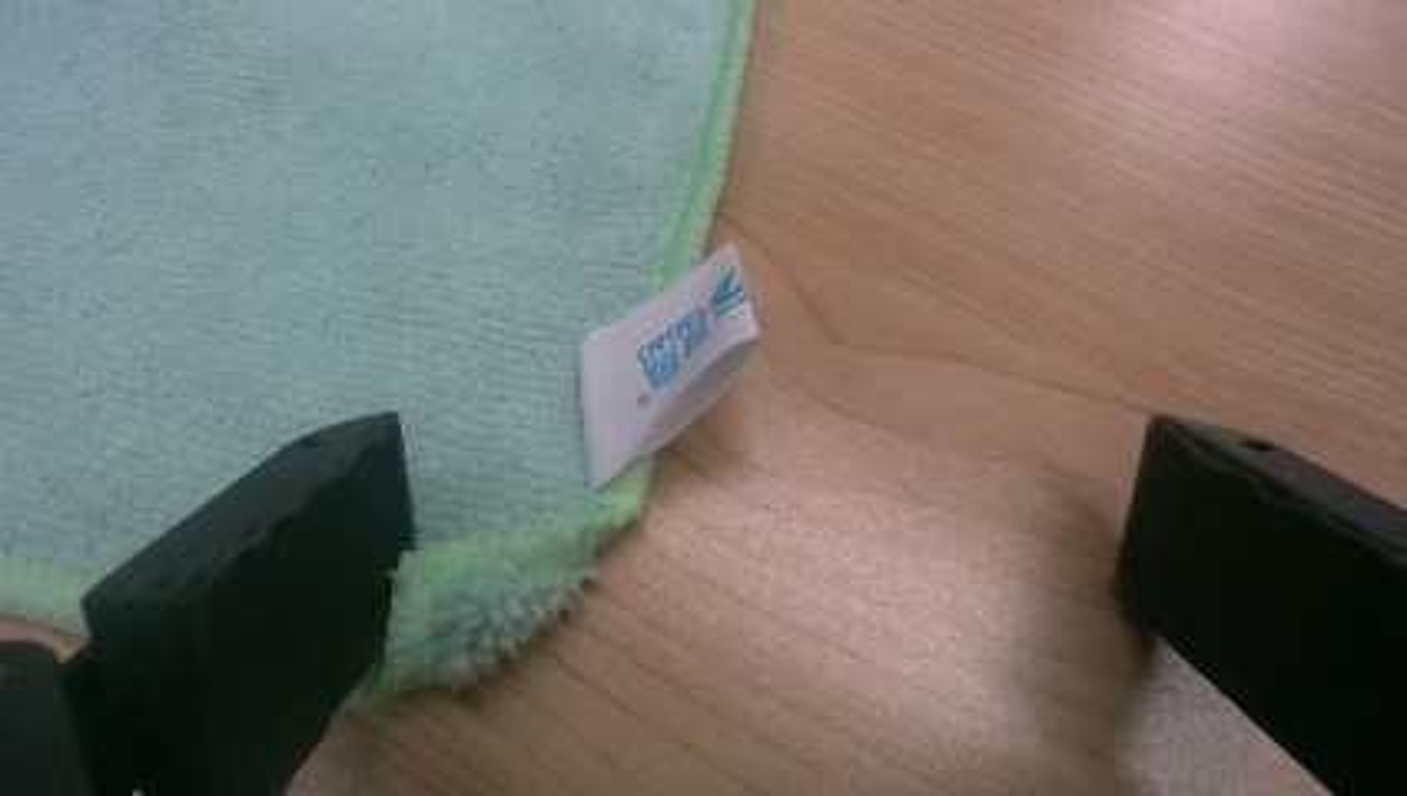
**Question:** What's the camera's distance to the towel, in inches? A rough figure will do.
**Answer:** 5

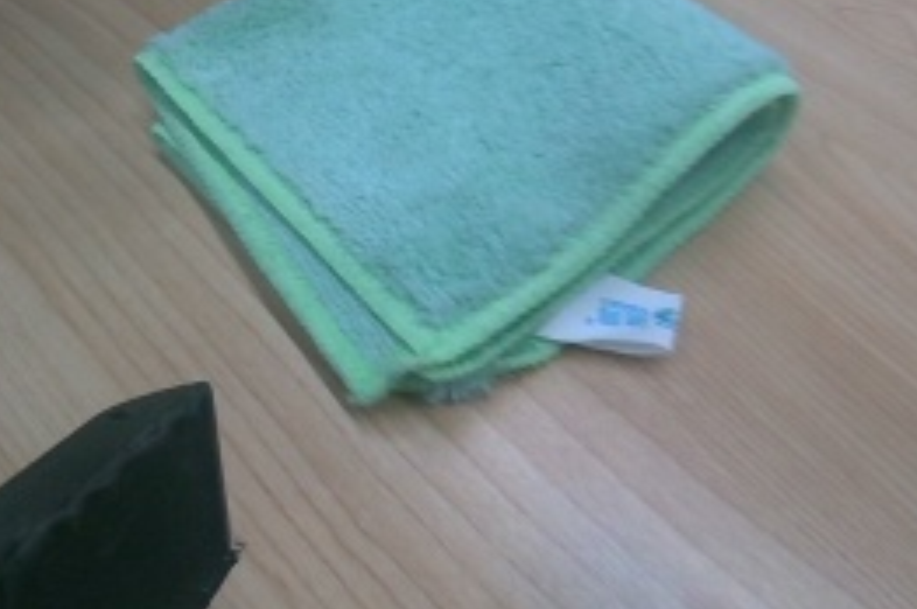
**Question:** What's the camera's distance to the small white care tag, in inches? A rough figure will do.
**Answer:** 7

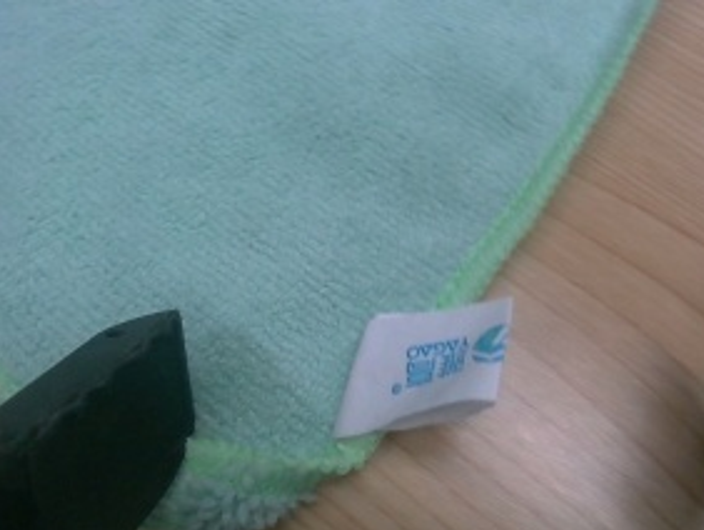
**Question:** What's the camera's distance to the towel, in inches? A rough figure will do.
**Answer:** 5

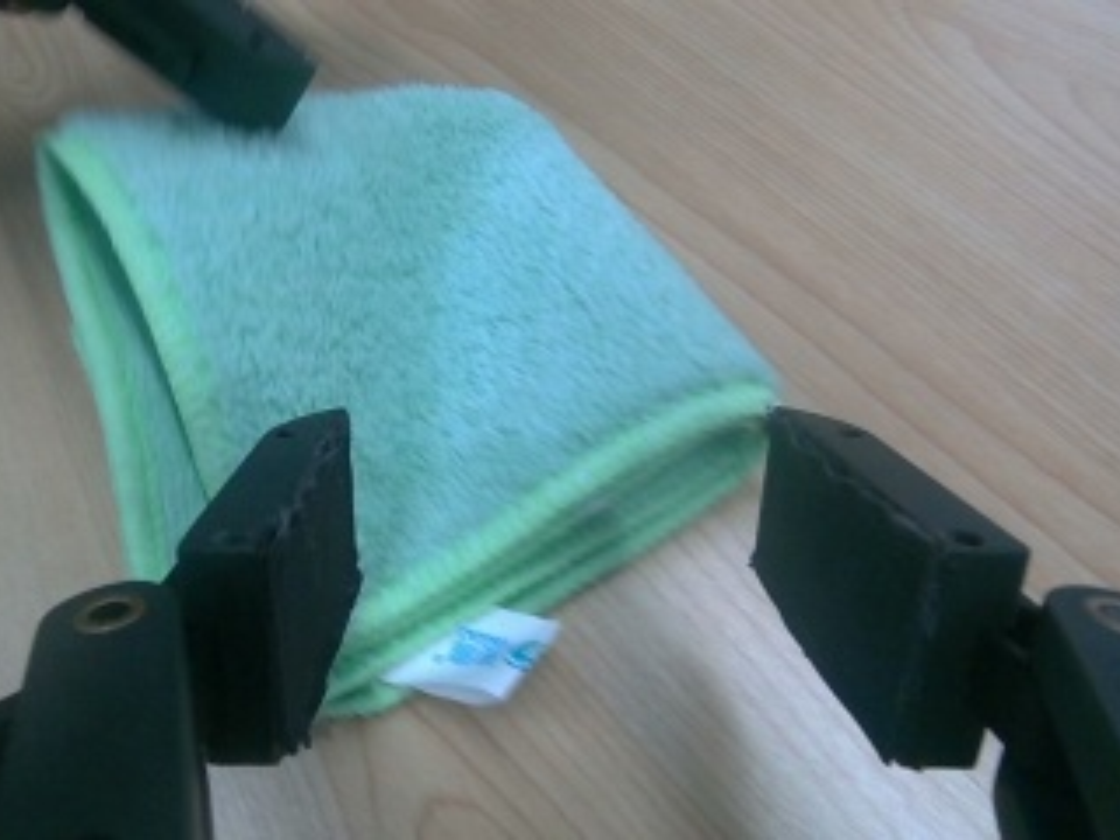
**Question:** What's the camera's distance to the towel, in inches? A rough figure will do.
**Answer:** 6

